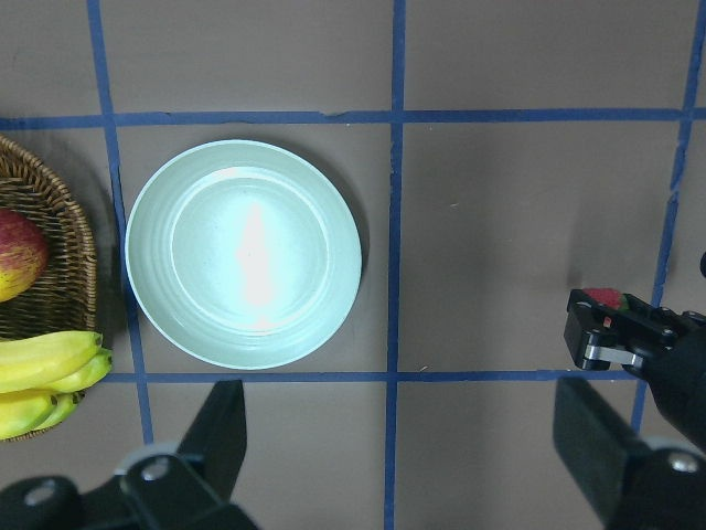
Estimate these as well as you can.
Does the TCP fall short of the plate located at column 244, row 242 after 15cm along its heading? yes
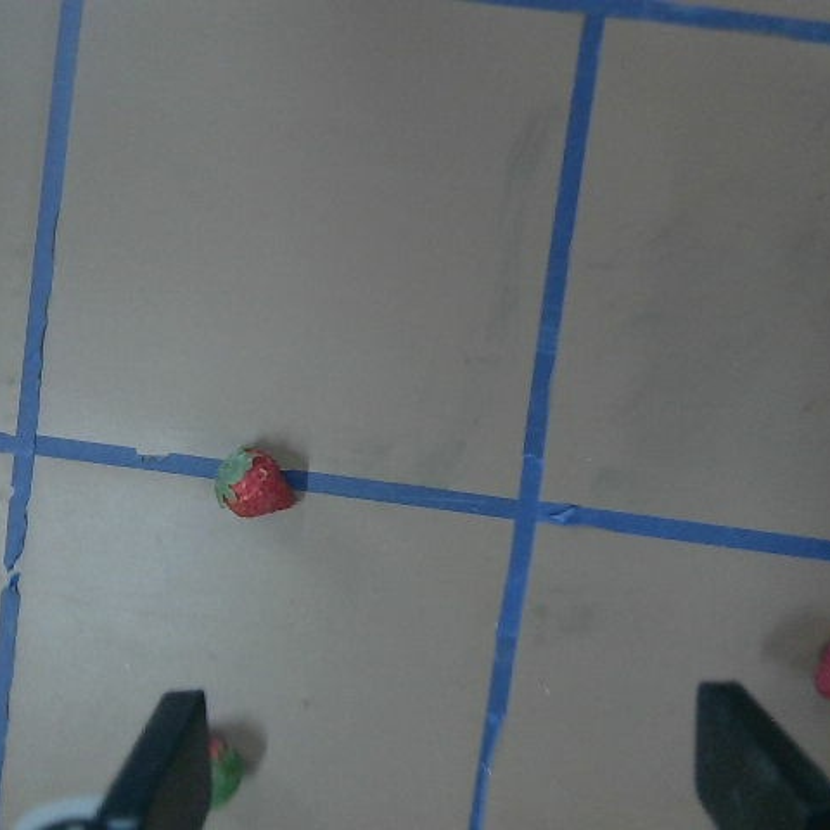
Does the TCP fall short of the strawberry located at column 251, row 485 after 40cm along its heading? no
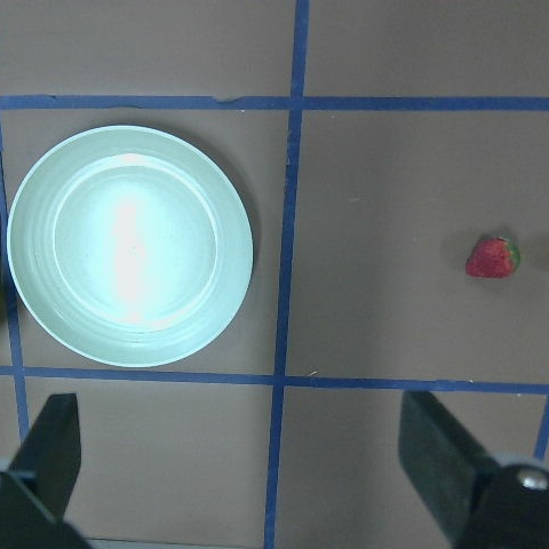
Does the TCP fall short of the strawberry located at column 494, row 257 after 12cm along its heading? yes
